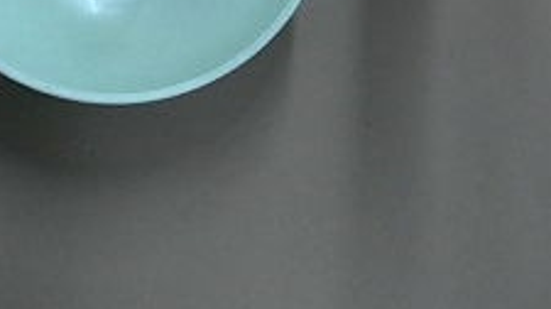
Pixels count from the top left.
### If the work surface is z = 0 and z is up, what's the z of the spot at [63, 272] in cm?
0.0 cm

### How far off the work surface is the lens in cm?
39.9 cm

